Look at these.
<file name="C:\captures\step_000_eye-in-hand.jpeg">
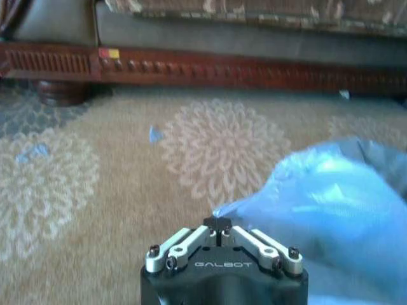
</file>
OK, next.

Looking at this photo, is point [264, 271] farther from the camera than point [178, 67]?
no
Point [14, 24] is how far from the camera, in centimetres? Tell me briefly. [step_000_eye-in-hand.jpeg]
About 54.4cm from the camera.
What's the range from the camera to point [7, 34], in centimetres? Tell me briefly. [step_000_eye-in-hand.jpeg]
Estimated at 55.1cm.
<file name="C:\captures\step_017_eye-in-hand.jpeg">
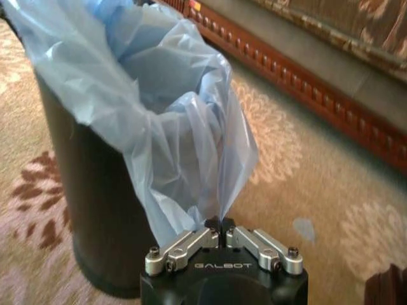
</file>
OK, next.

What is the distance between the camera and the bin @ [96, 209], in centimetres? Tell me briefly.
Close to 23.5cm.
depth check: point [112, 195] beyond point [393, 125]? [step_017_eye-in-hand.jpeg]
no
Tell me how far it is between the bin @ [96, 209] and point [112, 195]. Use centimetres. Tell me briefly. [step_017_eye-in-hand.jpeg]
About 3.1cm.
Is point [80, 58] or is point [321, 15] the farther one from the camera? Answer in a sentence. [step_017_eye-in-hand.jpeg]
Point [321, 15] is the farther one.
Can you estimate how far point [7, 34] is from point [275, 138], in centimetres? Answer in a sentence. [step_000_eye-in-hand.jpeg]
My estimate is 81.7cm.
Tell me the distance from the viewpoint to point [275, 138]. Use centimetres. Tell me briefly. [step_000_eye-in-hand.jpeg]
About 73.6cm from the camera.
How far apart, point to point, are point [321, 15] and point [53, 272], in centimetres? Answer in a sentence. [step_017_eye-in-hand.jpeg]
My estimate is 74.7cm.
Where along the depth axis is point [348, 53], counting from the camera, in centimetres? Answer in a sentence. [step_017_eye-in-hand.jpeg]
The camera is 62.1cm from point [348, 53].
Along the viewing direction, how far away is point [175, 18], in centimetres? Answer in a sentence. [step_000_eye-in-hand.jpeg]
It's 61.8cm away.
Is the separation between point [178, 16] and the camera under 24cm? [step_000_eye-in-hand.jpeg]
no
